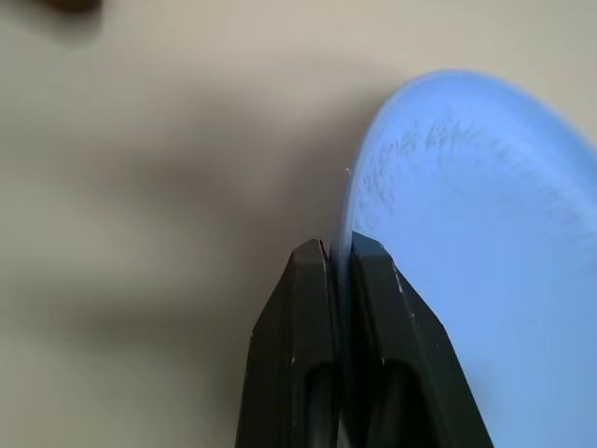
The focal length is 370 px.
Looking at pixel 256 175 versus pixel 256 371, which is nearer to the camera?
pixel 256 371

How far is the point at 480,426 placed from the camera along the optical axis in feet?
0.19

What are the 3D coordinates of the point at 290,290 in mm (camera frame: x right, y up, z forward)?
(-1, -13, 71)

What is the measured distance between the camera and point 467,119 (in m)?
0.16

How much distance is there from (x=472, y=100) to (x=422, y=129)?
3.7cm

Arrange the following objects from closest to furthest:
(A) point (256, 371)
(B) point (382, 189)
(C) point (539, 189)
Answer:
(A) point (256, 371) → (B) point (382, 189) → (C) point (539, 189)

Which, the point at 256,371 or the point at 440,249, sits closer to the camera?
the point at 256,371

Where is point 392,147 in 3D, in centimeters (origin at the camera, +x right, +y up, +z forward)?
(3.5, 2.8, 13.2)

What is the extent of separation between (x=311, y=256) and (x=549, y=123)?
6.52 inches

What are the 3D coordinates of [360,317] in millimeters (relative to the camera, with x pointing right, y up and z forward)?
(12, -18, 69)

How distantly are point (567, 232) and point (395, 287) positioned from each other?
0.509 feet

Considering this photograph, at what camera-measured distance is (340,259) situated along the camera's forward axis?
0.267ft

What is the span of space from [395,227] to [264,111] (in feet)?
0.23

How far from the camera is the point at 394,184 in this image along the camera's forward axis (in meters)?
0.13

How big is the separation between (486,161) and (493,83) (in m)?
0.04

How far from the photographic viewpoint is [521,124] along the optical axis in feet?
0.57

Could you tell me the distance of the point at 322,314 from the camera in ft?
0.22

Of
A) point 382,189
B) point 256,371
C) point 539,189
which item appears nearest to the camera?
point 256,371

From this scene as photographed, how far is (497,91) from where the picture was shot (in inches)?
6.50

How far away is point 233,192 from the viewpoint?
132 mm

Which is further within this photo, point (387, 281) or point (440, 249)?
point (440, 249)

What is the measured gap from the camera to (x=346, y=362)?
0.07 m
